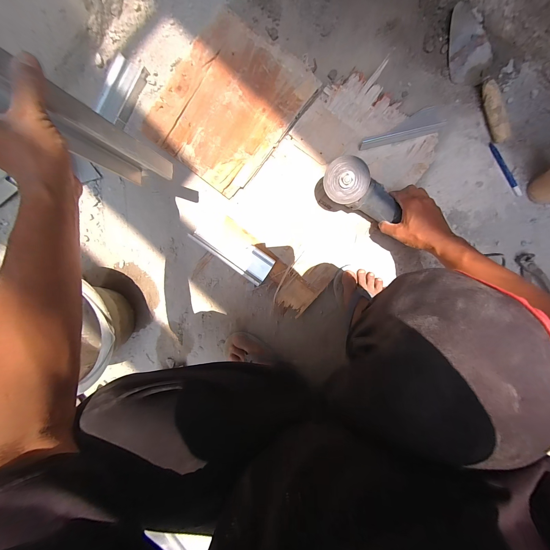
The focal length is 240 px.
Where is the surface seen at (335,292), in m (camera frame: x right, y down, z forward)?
(0.145, 0.042, 0.567)

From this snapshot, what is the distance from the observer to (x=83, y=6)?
1.760ft

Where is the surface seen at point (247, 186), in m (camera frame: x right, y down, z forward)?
(-0.069, -0.219, 0.582)

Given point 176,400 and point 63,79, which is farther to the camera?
point 63,79

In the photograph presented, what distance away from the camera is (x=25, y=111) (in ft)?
0.767

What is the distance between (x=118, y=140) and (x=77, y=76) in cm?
52.6

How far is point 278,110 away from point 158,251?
0.461 m

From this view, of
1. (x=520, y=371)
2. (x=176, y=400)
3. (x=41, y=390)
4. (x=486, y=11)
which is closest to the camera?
(x=520, y=371)

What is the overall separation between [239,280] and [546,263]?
0.706m

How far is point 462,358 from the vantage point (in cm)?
13.3

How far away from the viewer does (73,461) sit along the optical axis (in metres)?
0.187

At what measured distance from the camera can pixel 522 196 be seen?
534 mm

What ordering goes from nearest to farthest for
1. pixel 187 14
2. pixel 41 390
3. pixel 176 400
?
pixel 41 390 < pixel 176 400 < pixel 187 14

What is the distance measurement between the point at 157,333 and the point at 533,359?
69.7cm

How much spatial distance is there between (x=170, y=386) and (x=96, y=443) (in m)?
0.077

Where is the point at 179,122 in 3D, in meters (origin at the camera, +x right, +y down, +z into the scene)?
(-0.236, -0.379, 0.587)

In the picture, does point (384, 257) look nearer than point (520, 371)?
No

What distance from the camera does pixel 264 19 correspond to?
22.06 inches

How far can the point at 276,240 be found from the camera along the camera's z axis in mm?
578

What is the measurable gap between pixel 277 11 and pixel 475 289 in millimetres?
761

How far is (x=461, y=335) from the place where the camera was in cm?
13.8

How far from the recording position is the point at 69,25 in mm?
543

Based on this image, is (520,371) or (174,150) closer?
(520,371)
